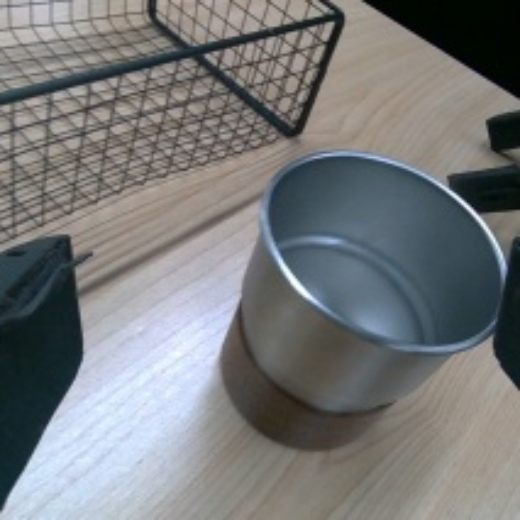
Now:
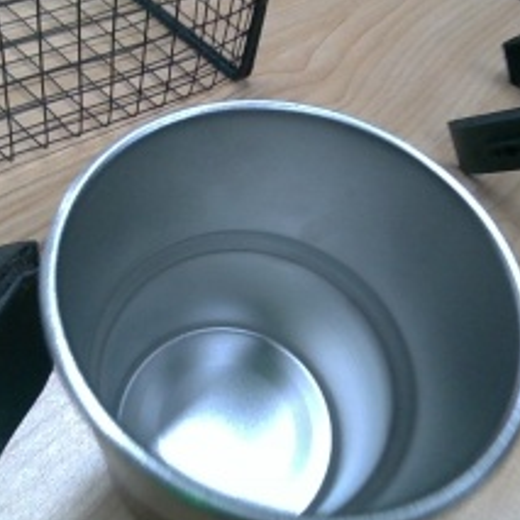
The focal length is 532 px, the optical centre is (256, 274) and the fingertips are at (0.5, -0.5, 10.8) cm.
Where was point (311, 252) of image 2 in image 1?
[367, 249]
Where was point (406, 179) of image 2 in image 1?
[438, 199]
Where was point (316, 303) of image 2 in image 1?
[371, 283]
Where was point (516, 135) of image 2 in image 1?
[496, 186]
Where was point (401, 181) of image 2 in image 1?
[435, 200]
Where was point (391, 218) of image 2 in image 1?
[427, 223]
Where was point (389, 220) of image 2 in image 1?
[425, 225]
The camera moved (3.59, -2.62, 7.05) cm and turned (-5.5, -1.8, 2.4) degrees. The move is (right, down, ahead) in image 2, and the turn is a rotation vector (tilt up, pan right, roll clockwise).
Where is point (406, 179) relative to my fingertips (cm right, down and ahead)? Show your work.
Match in image 1: (438, 199)
Lens distortion: small
With the camera's turn undone = (438, 199) rotated by (5.5, 1.8, -2.4) degrees = (456, 137)
Shift in x = 456 - 406 = 50 px
Pixels from centre = 456 - 256 = 200 px
Depth = (focal length * move right - pixels from centre * move ahead) / shift = (532 * 3.59 - 200 * 7.05) / 50 = (1909.88 - 1410) / 50 = 499.88 / 50 = 10.0 cm
Right of the camera = (x - centre x) * depth / focal length = (406 - 256) * 10.0 / 532 = 2.8 cm
Down from the camera = (y - centre y) * depth / focal length = (179 - 274) * 10.0 / 532 = -1.8 cm
Offset = (right, down, depth) - fingertips = (2.8, -1.8, 10.0) - (0.5, -0.5, 10.8) = (2.3, -1.3, -0.8) cm
Between the fingers? maybe
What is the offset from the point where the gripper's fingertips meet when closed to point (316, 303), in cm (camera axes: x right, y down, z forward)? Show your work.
Match in image 1: (371, 283)
Lens distortion: small
With the camera's turn undone = (371, 283) rotated by (5.5, 1.8, -2.4) degrees = (388, 226)
Shift in y = 226 - 303 = -77 px
Pixels from centre = 226 - 274 = -48 px
Depth = (focal length * move down - pixels from centre * move ahead) / shift = (532 * (-2.62) - (-48) * 7.05) / (-77) = (-1393.84 - (-338.4)) / (-77) = -1055.44 / (-77) = 13.7 cm
Right of the camera = (x - centre x) * depth / focal length = (316 - 256) * 13.7 / 532 = 1.5 cm
Down from the camera = (y - centre y) * depth / focal length = (303 - 274) * 13.7 / 532 = 0.7 cm
Offset = (right, down, depth) - fingertips = (1.5, 0.7, 13.7) - (0.5, -0.5, 10.8) = (1.0, 1.2, 2.9) cm
Between the fingers? no
